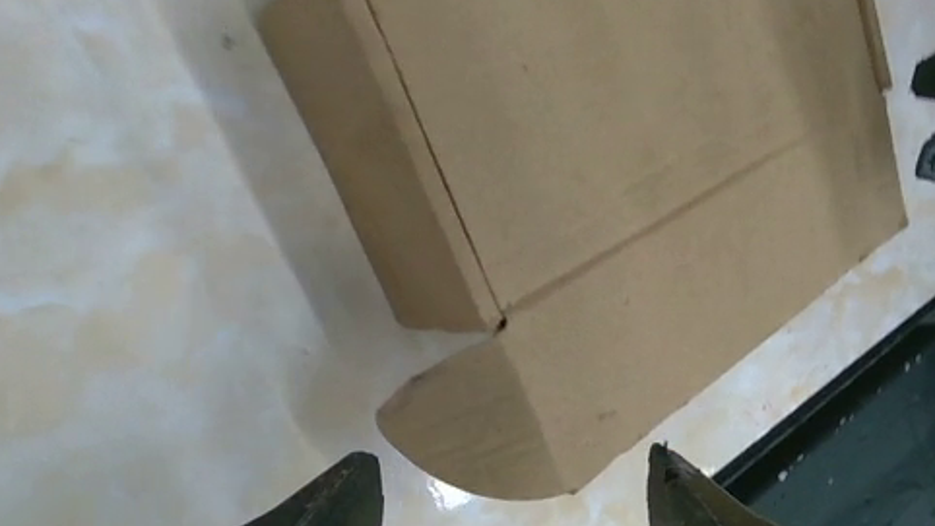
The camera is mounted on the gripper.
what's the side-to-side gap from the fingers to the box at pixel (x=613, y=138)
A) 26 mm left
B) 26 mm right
B
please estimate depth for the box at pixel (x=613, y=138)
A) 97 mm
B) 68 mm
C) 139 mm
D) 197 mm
D
